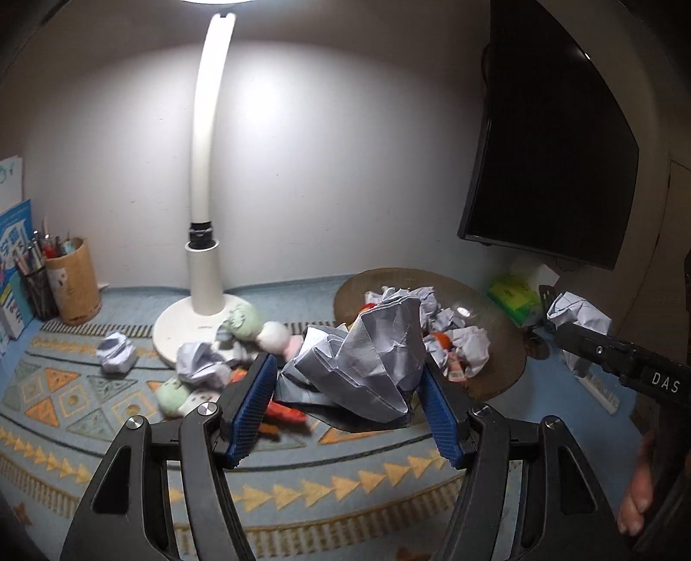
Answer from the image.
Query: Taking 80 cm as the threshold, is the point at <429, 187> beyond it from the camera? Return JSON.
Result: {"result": false}
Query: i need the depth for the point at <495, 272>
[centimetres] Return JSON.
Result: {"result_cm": 57.1}
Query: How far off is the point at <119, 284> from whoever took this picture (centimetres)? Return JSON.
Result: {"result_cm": 34.6}
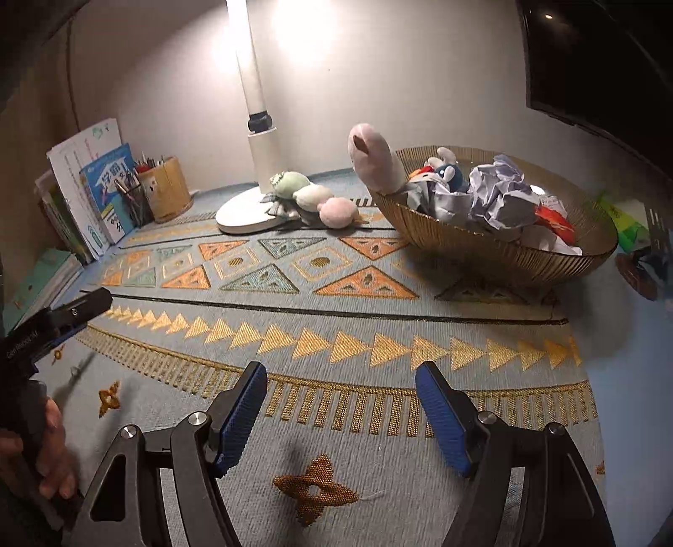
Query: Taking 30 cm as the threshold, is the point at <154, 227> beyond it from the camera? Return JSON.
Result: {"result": true}
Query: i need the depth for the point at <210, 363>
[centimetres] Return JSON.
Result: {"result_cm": 17.4}
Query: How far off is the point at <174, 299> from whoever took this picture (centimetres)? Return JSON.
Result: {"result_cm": 23.8}
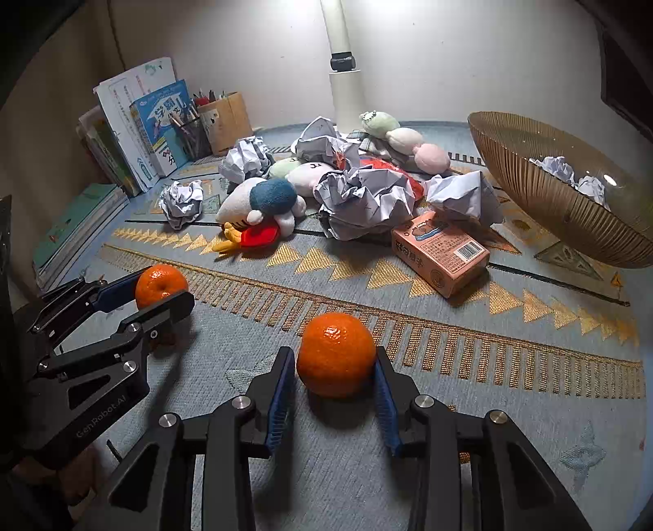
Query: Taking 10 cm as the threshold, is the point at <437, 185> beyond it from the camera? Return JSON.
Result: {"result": true}
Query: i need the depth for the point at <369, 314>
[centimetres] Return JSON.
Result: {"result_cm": 14.6}
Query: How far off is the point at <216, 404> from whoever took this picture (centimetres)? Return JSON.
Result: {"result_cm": 12.2}
